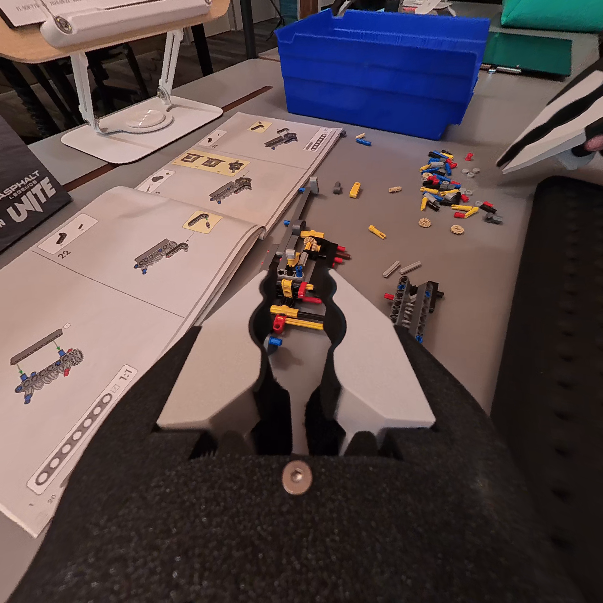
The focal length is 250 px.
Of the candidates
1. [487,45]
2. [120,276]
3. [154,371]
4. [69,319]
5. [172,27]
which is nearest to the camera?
[154,371]

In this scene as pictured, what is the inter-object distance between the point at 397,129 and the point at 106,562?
51.1cm

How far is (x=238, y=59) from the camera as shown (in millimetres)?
2995

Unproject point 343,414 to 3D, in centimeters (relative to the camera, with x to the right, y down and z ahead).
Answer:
(1.2, 3.2, 7.1)

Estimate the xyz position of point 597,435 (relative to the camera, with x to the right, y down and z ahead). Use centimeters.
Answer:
(16.8, 7.6, 14.4)

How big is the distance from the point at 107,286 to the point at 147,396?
208mm

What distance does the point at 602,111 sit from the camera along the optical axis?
0.230m

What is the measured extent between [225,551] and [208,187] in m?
0.346

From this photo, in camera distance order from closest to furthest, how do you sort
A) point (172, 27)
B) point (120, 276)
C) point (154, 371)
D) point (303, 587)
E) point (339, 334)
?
1. point (303, 587)
2. point (154, 371)
3. point (339, 334)
4. point (120, 276)
5. point (172, 27)

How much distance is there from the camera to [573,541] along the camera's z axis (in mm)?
119

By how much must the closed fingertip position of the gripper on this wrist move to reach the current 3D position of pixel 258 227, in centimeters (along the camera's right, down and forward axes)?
(-4.4, -6.0, 10.0)

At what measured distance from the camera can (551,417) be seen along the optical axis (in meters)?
0.149

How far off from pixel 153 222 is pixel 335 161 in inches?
9.89

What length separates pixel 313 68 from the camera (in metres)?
0.383

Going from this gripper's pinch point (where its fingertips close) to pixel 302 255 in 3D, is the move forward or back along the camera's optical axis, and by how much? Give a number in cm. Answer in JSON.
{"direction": "forward", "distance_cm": 8.9}

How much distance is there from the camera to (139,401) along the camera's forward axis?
68mm

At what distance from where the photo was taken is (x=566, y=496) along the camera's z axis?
0.128 meters

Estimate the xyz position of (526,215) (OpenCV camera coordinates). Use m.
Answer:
(0.254, -0.097, 0.286)

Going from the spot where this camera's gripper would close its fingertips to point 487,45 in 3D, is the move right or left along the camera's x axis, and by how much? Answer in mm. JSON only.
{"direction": "right", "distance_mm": 511}

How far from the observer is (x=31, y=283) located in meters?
0.224

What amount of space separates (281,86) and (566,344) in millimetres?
641

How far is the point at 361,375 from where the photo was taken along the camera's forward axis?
2.99 inches

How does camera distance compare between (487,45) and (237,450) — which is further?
(487,45)

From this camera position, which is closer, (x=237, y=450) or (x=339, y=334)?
(x=237, y=450)

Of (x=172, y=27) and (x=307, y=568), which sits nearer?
(x=307, y=568)

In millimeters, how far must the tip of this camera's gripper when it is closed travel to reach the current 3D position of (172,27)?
413

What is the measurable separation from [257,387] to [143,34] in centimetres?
45.0
